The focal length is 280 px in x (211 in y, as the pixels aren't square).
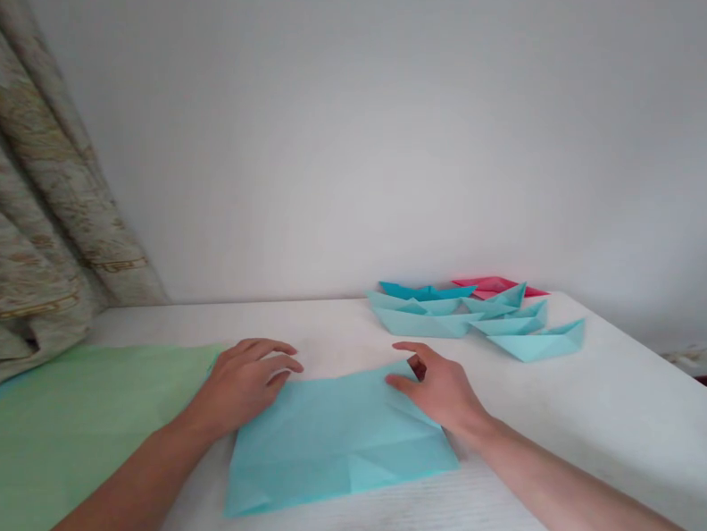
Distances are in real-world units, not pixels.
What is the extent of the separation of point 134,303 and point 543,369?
675 mm

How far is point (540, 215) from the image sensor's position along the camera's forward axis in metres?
0.631

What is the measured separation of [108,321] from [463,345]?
2.006 ft

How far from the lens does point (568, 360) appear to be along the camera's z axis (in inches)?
14.67

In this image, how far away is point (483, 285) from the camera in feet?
1.794

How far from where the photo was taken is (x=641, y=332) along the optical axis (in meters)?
0.827

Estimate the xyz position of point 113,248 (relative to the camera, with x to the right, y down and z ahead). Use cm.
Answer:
(-33.9, -3.0, 42.6)

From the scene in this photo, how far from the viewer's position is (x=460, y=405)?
25.8 cm

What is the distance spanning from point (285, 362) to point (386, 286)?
287 millimetres

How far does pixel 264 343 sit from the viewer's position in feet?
1.103

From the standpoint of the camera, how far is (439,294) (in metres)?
0.528

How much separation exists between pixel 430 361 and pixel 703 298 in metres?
1.151

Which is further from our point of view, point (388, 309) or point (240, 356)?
point (388, 309)

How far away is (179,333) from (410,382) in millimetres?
399

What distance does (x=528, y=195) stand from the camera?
62.2cm

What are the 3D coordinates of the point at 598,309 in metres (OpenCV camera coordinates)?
(0.686, 0.163, 0.713)

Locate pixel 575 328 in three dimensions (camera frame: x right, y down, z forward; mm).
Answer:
(343, 128, 392)

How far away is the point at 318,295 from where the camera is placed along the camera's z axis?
54.3 cm

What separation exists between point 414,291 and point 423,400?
0.957 ft
